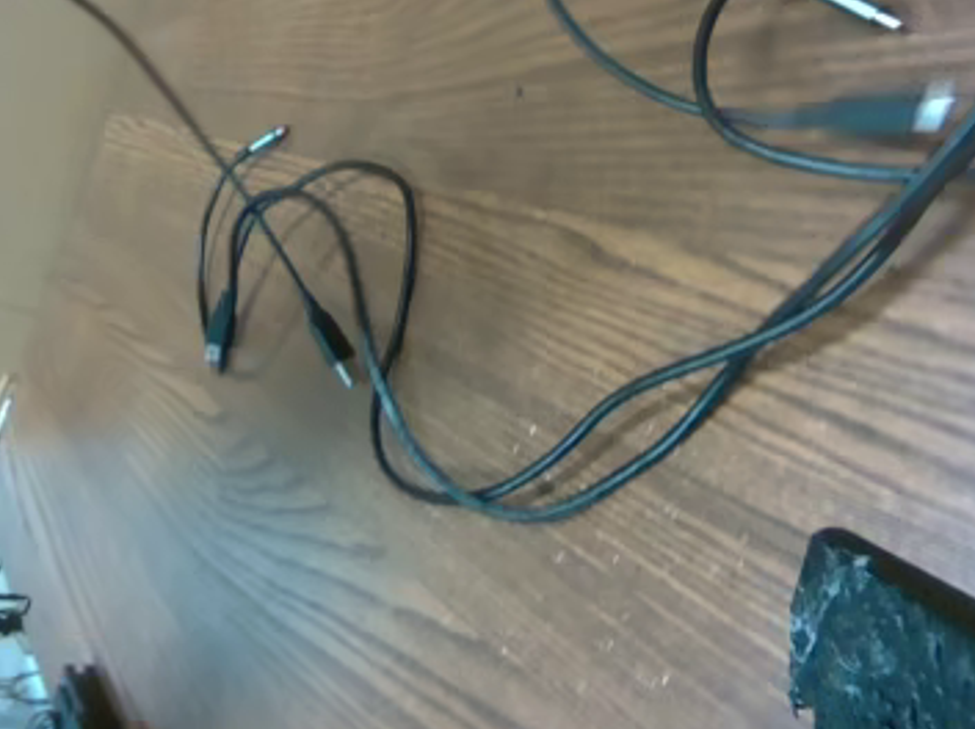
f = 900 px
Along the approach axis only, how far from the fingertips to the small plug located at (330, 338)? About 341 millimeters
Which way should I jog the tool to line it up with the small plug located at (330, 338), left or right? Left
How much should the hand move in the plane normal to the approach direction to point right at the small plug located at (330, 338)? Left 20 millimeters and down 173 millimeters
